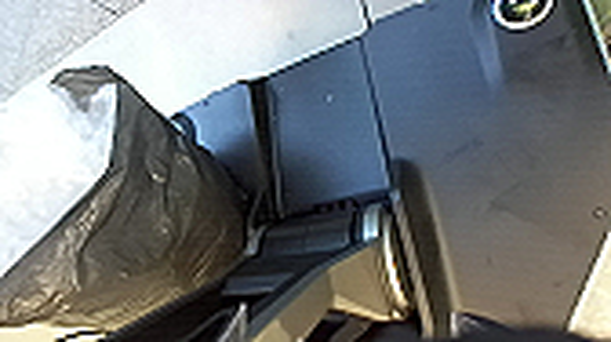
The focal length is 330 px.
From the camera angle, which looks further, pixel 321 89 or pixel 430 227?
pixel 321 89

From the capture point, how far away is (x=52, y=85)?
316 mm

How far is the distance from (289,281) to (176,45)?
85.6cm

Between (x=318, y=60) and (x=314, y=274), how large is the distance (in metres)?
0.346

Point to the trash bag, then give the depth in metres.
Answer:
(150, 227), 0.325 metres

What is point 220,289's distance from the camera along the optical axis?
0.301m

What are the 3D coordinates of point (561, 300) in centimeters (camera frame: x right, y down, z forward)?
(25.9, 13.1, 33.1)

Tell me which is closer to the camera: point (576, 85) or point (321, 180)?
point (576, 85)

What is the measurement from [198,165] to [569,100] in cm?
40.5

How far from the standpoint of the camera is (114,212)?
0.300 metres

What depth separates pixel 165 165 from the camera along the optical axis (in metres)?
0.344

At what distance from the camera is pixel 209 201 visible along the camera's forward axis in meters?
0.392

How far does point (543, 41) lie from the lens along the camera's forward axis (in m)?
0.342

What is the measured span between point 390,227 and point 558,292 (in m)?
0.180

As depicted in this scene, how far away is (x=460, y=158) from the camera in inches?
14.72

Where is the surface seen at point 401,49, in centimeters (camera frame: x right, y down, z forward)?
(12.1, -15.2, 40.8)

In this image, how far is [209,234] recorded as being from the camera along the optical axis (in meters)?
0.386

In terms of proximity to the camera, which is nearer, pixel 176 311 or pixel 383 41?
pixel 176 311
